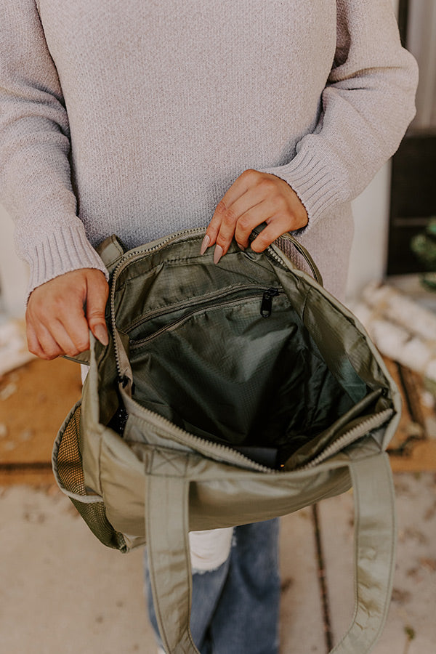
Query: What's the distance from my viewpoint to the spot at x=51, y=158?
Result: about 119.4 cm
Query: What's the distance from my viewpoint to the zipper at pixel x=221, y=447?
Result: about 98.3 cm
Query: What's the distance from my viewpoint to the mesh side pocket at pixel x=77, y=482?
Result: about 115.5 cm
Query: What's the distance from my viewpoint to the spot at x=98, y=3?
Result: about 109.7 cm
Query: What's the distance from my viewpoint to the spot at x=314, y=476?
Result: about 98.1 cm
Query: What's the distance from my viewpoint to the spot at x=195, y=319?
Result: about 123.0 cm
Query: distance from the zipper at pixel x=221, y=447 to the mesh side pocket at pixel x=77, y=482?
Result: about 26.7 cm
